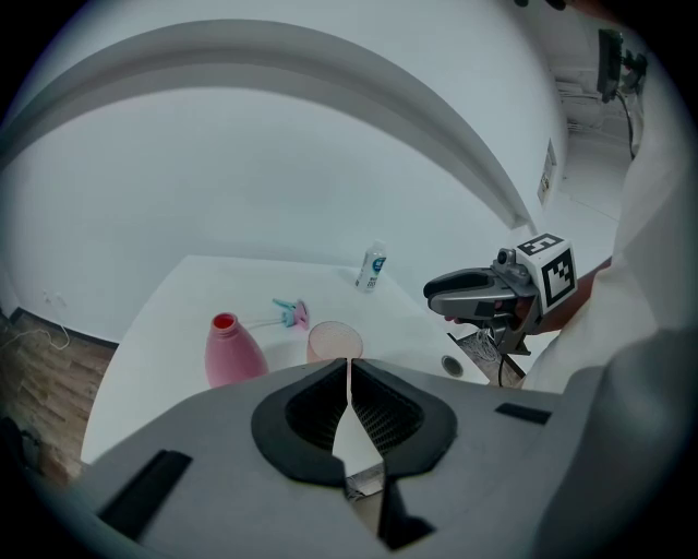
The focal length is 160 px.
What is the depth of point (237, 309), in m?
0.318
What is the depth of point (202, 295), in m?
0.312
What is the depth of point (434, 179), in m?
0.662
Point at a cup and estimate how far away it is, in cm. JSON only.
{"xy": [333, 341], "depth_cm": 21.3}
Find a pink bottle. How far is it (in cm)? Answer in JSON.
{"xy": [233, 352], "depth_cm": 12.5}
